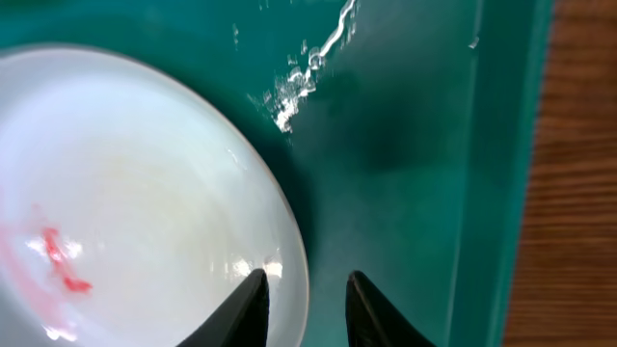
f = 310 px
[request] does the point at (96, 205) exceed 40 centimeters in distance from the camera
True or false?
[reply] false
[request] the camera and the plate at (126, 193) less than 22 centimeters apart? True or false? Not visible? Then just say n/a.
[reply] true
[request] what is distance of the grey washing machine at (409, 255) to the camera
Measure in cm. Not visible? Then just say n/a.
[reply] n/a
